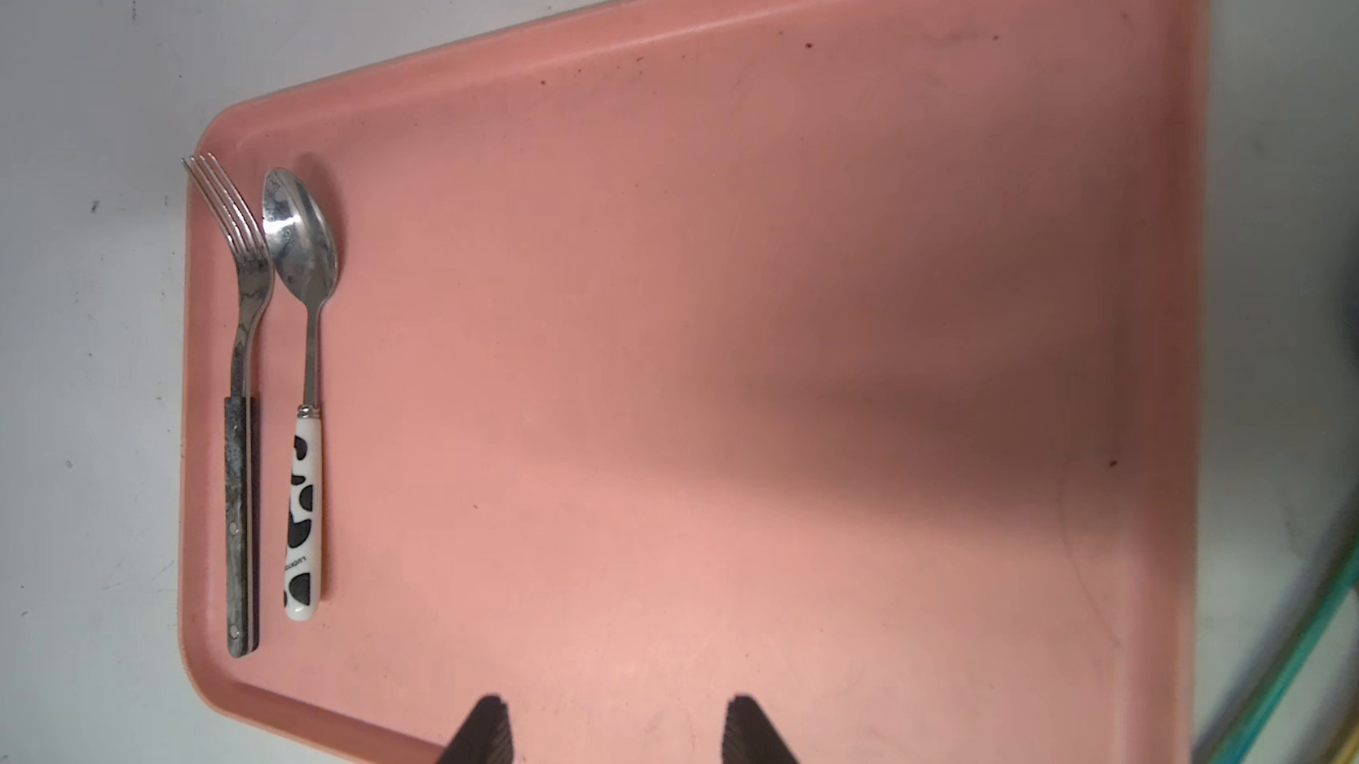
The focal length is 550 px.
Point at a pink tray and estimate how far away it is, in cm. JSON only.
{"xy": [761, 318], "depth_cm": 18.1}
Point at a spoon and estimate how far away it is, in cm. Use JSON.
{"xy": [298, 236], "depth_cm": 23.6}
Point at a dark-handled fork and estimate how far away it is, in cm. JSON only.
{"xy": [244, 236], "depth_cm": 26.3}
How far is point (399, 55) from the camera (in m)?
0.240
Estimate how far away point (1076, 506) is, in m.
0.150
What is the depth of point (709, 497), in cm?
18.7
